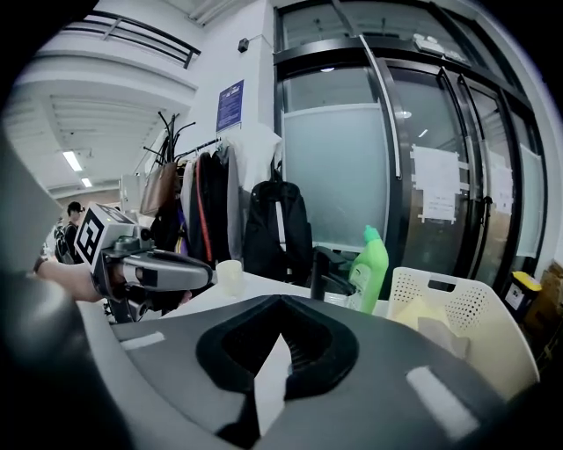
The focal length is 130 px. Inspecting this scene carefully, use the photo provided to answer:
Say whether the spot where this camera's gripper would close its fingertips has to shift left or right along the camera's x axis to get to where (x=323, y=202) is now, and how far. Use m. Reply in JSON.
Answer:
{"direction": "right", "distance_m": 0.363}

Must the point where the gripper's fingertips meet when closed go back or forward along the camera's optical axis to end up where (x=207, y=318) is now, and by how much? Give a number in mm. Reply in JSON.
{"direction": "back", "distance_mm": 51}

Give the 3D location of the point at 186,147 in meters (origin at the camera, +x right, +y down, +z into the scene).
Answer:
(-1.039, -0.901, 1.154)

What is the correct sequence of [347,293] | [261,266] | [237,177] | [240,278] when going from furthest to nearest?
1. [237,177]
2. [261,266]
3. [240,278]
4. [347,293]

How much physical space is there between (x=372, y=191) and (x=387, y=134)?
0.460 meters

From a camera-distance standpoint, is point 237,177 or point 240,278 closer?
point 240,278

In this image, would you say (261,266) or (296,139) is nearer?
(261,266)

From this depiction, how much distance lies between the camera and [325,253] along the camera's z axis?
0.281m

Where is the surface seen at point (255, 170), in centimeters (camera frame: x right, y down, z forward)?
(-14.0, -31.7, 68.9)

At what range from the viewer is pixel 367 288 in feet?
0.760

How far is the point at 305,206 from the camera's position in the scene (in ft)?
3.784

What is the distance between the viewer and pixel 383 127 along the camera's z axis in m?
0.736

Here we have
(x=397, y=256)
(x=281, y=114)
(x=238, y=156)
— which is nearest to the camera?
(x=238, y=156)

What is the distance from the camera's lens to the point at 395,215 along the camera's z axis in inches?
30.67

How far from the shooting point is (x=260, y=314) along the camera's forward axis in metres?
0.077

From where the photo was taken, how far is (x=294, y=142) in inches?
42.21

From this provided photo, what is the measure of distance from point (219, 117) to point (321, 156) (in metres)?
0.979

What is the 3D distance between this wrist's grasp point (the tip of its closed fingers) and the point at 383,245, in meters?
0.238

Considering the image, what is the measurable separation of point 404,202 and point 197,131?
1.959m

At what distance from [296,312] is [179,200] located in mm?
963

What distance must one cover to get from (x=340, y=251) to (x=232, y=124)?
4.653ft

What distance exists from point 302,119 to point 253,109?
0.454 meters

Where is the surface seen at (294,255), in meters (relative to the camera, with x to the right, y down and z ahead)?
(0.058, 0.119, 0.581)

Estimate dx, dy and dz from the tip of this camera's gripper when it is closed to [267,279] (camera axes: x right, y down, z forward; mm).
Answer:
(-41, 134, 359)

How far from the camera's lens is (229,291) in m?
0.391

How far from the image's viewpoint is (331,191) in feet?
3.400

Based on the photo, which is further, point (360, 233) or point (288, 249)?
point (360, 233)
